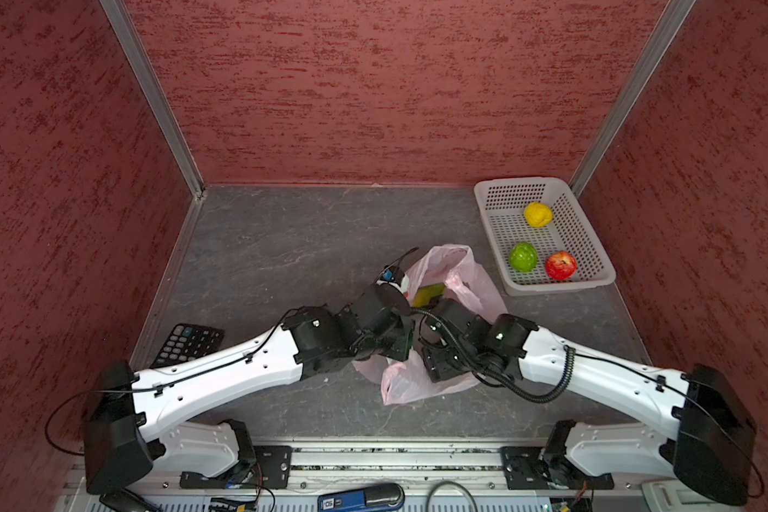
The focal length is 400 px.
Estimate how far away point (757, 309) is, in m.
0.689
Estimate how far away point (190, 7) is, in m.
0.861
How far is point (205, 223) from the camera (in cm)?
115.1
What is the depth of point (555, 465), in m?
0.659
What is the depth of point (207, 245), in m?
1.092
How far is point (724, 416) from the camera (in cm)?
43.5
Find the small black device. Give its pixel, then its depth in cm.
(136, 508), 68.4 cm
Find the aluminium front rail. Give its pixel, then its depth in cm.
(452, 469), 76.5 cm
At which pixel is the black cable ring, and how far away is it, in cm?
(448, 482), 73.6 cm
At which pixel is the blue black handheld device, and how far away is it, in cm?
(387, 495), 67.6 cm
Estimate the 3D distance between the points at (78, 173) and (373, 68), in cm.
66.8
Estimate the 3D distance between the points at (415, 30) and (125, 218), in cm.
79.0
